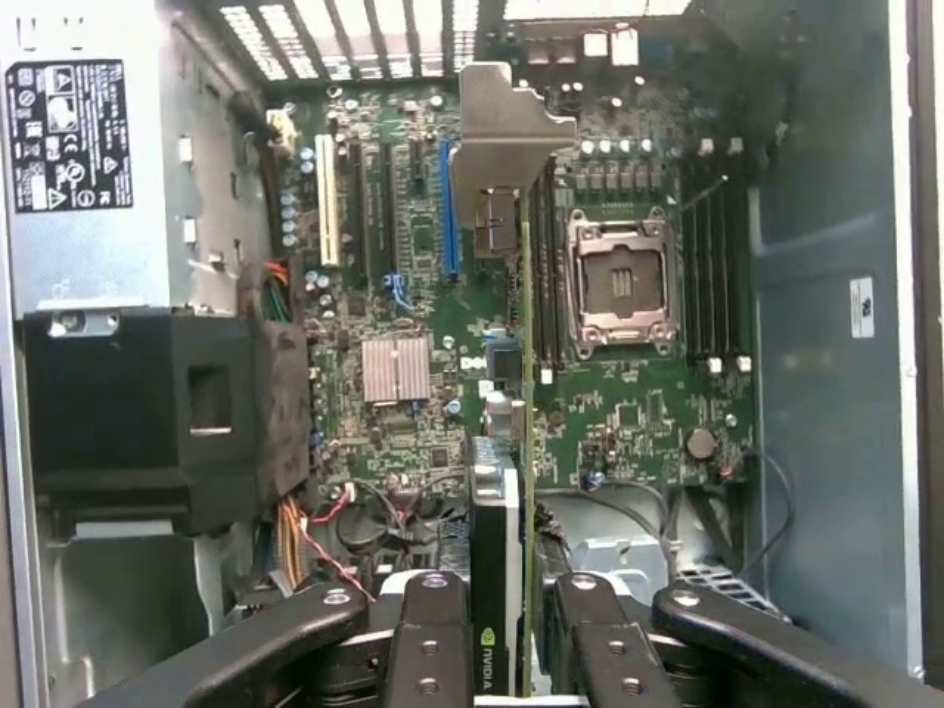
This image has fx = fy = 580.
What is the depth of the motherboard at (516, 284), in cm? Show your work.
True size ~ 30.8 cm
Edge pixels: (298, 292), (748, 276)
Size in the image = sqrt((748 - 298)**2 + (292 - 276)**2) = 450 px
Distance from the camera = focal length * true size / size in the image = 580 * 30.8 / 450 = 39.7 cm
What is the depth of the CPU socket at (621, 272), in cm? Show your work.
True size ~ 8.4 cm
Edge pixels: (620, 222), (623, 344)
Size in the image = sqrt((623 - 620)**2 + (344 - 222)**2) = 122 px
Distance from the camera = focal length * true size / size in the image = 580 * 8.4 / 122 = 39.9 cm
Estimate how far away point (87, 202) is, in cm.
24.9
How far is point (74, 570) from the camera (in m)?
0.28
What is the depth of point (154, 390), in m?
0.25
